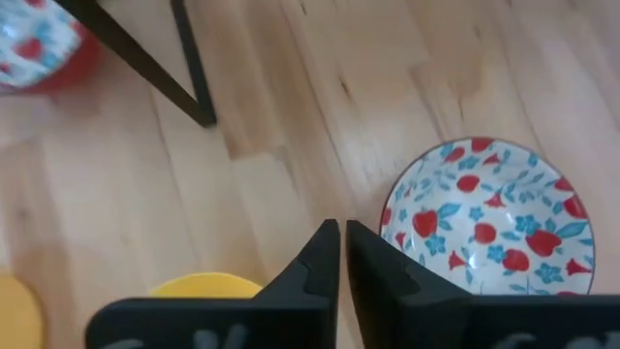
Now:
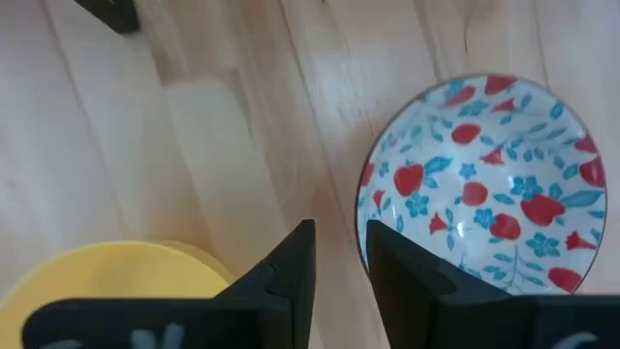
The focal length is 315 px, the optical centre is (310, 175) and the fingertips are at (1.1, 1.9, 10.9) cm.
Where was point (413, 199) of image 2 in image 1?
[431, 239]
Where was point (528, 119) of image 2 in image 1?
[513, 168]
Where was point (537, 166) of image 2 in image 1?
[531, 206]
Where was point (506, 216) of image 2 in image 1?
[514, 251]
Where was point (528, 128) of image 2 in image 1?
[516, 175]
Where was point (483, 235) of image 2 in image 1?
[498, 269]
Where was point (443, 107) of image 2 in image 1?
[442, 163]
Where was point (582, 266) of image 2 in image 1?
[583, 288]
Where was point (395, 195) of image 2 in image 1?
[415, 236]
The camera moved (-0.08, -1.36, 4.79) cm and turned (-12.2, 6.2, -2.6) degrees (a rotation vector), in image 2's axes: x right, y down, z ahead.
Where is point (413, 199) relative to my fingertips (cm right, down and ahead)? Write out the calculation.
In image 1: (431, 239)
Lens distortion: small
Corrected for the turn = (431, 239) rotated by (12.2, -6.2, 2.6) degrees = (390, 174)
Parallax in y = 174 − 199 = -25 px
Pixels from centre = 174 − 175 = -1 px
Depth = (focal length × move down − pixels from centre × move ahead) / parallax = (315 × (-1.36) − (-1) × 4.79) / (-25) = (-428.4 − (-4.79)) / (-25) = -423.61 / (-25) = 16.9 cm
Right of the camera = (x − centre x) × depth / focal length = (413 − 310) × 16.9 / 315 = 5.5 cm
Down from the camera = (y − centre y) × depth / focal length = (199 − 175) × 16.9 / 315 = 1.3 cm
Offset = (right, down, depth) − fingertips = (5.5, 1.3, 16.9) − (1.1, 1.9, 10.9) = (4.4, -0.6, 6.0) cm
Would the fingertips close on that exact spot? no
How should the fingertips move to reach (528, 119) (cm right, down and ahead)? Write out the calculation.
In image 1: (513, 168)
Lens distortion: small
Corrected for the turn = (513, 168) rotated by (12.2, -6.2, 2.6) degrees = (473, 110)
Parallax in x = 473 − 528 = -55 px
Pixels from centre = 473 − 310 = 163 px
Depth = (focal length × move right − pixels from centre × move ahead) / parallax = (315 × (-0.08) − 163 × 4.79) / (-55) = (-25.2 − 780.77) / (-55) = -805.97 / (-55) = 14.7 cm
Right of the camera = (x − centre x) × depth / focal length = (528 − 310) × 14.7 / 315 = 10.2 cm
Down from the camera = (y − centre y) × depth / focal length = (119 − 175) × 14.7 / 315 = -2.6 cm
Offset = (right, down, depth) − fingertips = (10.2, -2.6, 14.7) − (1.1, 1.9, 10.9) = (9.1, -4.5, 3.8) cm
Would the fingertips close on that exact spot? no
